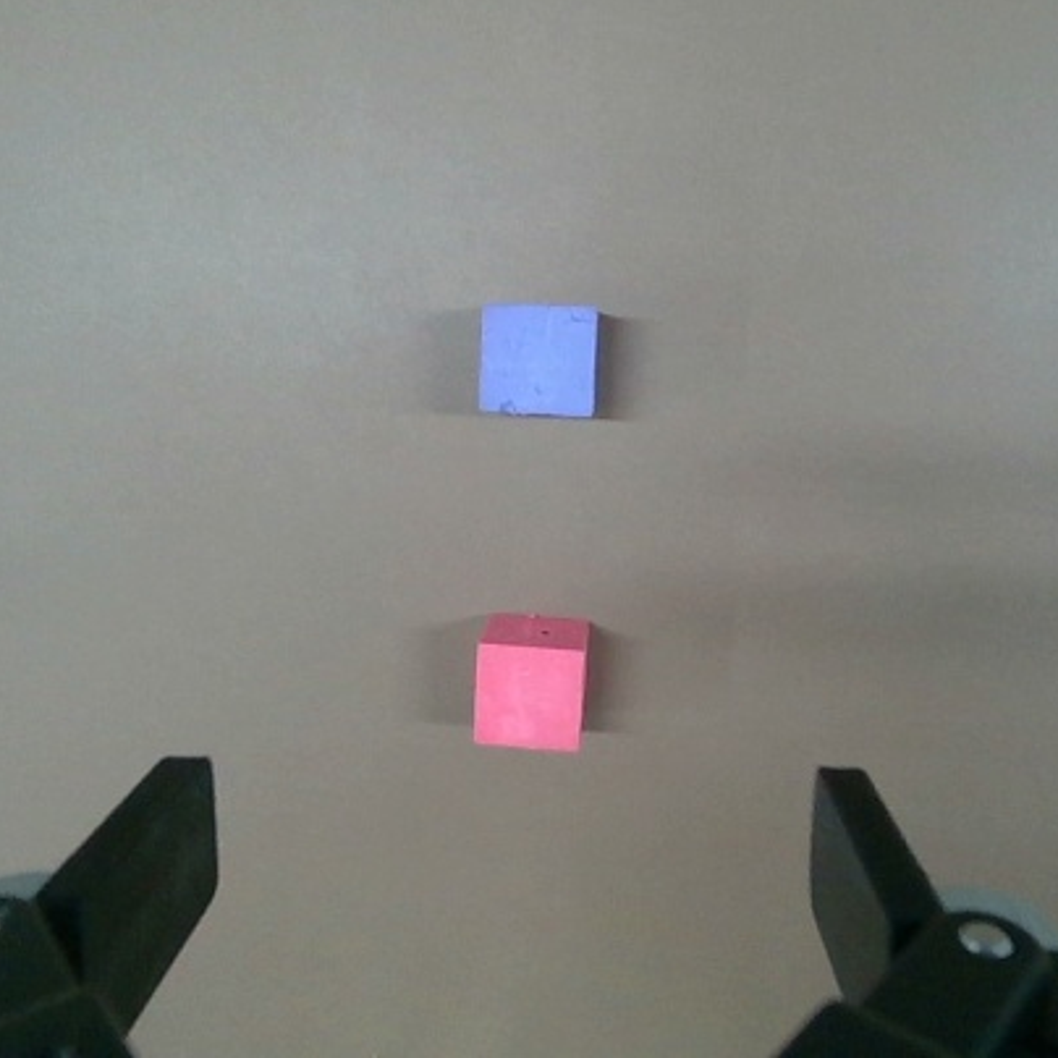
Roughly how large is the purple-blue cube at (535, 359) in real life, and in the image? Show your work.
Physical size ≈ 6.0 cm
Endpoints: (483, 358), (596, 362)
Size in the image = √((596 − 483)² + (362 − 358)²) = 113 px
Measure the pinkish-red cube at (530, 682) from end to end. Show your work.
Physical size ≈ 7.5 cm
Endpoints: (525, 748), (535, 618)
Size in the image = √((535 − 525)² + (748 − 618)²) = 130 px
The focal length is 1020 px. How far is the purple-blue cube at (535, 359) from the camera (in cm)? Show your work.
Depth = focal length × physical size / size in the image = 1020 × 6.0 / 113 = 54.2 cm
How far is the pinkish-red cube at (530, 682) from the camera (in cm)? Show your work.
Depth = focal length × physical size / size in the image = 1020 × 7.5 / 130 = 58.8 cm
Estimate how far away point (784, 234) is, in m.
0.592
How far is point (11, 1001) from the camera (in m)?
0.091
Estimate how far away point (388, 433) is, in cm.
61.3
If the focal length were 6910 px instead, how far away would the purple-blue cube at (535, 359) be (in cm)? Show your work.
Depth = focal length × physical size / size in the image = 6910 × 6.0 / 113 = 366.9 cm
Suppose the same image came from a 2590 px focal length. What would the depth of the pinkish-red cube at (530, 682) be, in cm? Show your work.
Depth = focal length × physical size / size in the image = 2590 × 7.5 / 130 = 149.4 cm
